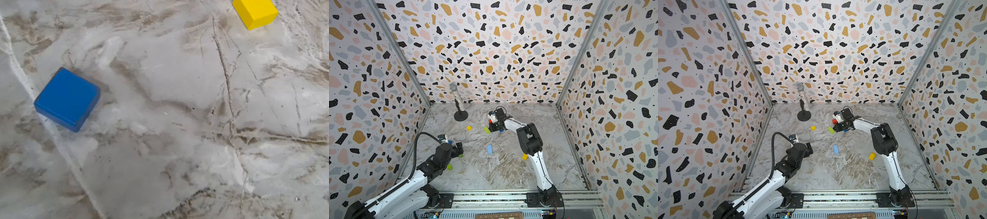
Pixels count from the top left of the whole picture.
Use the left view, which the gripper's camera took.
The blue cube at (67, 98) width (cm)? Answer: It's about 3.4 cm across.
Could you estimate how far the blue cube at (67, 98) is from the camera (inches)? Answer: The depth is 8.2 in.
